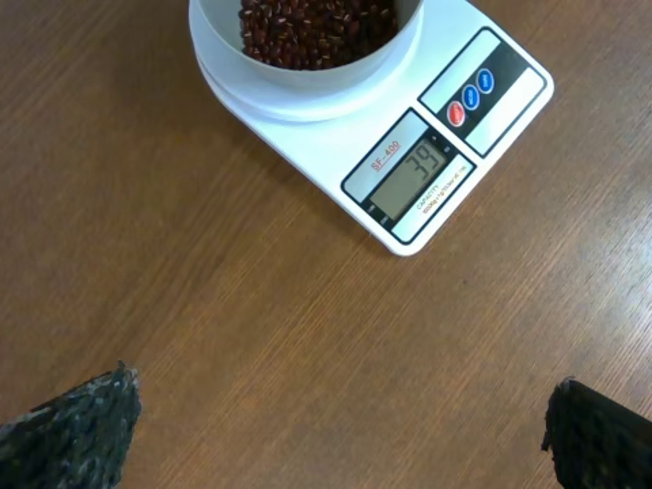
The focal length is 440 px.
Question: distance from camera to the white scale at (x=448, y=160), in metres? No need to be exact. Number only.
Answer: 0.27

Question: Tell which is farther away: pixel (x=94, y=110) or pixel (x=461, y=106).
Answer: pixel (x=94, y=110)

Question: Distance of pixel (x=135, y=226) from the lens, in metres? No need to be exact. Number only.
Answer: 0.30

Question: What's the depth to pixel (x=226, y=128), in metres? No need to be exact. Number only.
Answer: 0.30

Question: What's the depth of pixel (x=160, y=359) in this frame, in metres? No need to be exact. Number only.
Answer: 0.28

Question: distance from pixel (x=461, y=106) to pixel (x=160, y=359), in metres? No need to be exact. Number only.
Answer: 0.25

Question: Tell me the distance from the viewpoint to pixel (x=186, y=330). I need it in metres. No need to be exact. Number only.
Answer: 0.29

